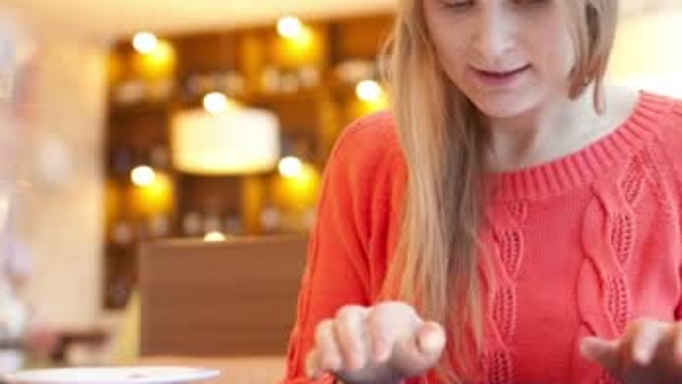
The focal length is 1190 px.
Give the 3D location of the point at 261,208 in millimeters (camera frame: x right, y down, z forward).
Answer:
(-510, 107, 7700)

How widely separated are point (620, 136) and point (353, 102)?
6276 millimetres

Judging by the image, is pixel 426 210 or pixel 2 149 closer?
pixel 2 149

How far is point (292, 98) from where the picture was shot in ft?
25.1

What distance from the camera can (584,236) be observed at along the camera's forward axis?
47.9 inches

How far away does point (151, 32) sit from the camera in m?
7.75

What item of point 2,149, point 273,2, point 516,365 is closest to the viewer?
point 2,149

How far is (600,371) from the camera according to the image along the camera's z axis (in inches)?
45.5

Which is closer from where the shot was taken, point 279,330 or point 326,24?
point 279,330

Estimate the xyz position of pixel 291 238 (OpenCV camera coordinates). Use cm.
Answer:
(-9, 8, 218)

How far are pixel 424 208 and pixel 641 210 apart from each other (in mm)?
229

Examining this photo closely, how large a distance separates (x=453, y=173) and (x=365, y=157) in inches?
6.5

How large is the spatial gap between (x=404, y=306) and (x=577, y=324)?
0.36 meters

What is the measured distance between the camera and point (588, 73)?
1229 mm

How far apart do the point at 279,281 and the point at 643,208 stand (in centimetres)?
107

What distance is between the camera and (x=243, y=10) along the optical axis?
719 centimetres

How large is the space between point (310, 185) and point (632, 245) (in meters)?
6.40

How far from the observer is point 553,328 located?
1.20 metres

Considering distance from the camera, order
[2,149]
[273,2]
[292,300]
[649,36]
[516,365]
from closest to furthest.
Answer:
1. [2,149]
2. [516,365]
3. [292,300]
4. [649,36]
5. [273,2]

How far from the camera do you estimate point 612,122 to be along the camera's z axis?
51.4 inches

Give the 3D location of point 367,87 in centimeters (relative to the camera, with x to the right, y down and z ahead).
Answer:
(16, -65, 734)

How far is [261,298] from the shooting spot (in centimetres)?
222

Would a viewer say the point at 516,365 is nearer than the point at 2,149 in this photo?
No
